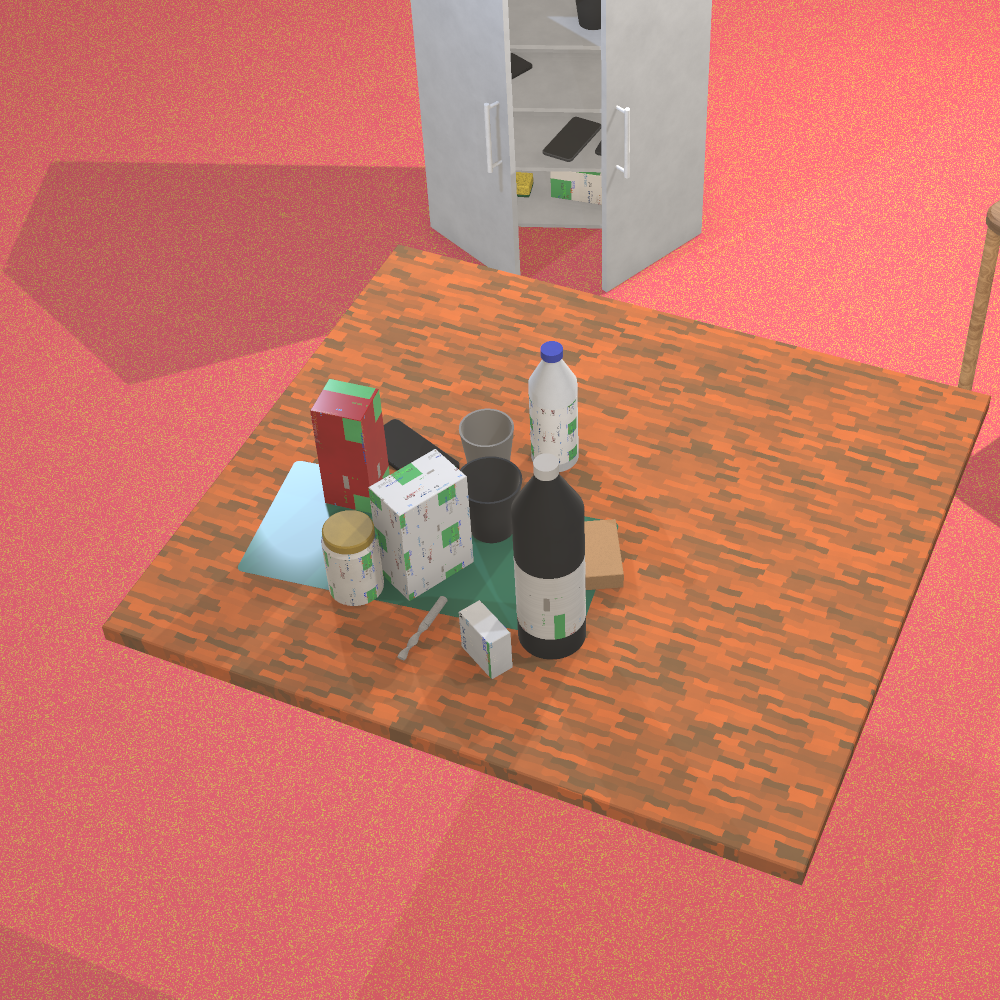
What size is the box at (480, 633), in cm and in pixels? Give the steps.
Actual size ≈ 9.9 cm
Endpoints: (460, 611), (511, 667)
Size in pixels = √((511 − 460)² + (667 − 611)²) = 76 px
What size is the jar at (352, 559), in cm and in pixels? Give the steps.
Actual size ≈ 12.7 cm
Endpoints: (344, 511), (360, 604)
Size in pixels = √((360 − 344)² + (604 − 511)²) = 94 px
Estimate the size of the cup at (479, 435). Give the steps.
Actual size ≈ 7.2 cm
Endpoints: (460, 436), (512, 434)
Size in pixels = √((512 − 460)² + (436 − 434)²) = 52 px
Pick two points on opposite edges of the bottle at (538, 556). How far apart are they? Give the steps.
Actual size ≈ 8.5 cm
Endpoints: (514, 557), (584, 555)
Size in pixels = √((584 − 514)² + (557 − 555)²) = 70 px
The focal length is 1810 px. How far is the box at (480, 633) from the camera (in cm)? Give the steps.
Depth = focal length × actual size / size in pixels = 1810 × 9.9 / 76 = 235.8 cm
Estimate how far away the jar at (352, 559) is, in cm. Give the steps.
Depth = focal length × actual size / size in pixels = 1810 × 12.7 / 94 = 244.5 cm
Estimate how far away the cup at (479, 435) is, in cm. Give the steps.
Depth = focal length × actual size / size in pixels = 1810 × 7.2 / 52 = 250.6 cm
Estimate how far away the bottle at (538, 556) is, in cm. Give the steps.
Depth = focal length × actual size / size in pixels = 1810 × 8.5 / 70 = 219.8 cm
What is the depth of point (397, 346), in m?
2.743
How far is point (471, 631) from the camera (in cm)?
227.4
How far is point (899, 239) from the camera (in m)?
4.026
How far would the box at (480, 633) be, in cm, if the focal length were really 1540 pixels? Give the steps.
Depth = focal length × actual size / size in pixels = 1540 × 9.9 / 76 = 200.6 cm
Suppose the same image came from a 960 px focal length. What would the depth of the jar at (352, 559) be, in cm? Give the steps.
Depth = focal length × actual size / size in pixels = 960 × 12.7 / 94 = 129.7 cm
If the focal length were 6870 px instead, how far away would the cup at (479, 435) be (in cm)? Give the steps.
Depth = focal length × actual size / size in pixels = 6870 × 7.2 / 52 = 951.2 cm
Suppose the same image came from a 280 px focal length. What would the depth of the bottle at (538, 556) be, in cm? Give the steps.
Depth = focal length × actual size / size in pixels = 280 × 8.5 / 70 = 34.0 cm
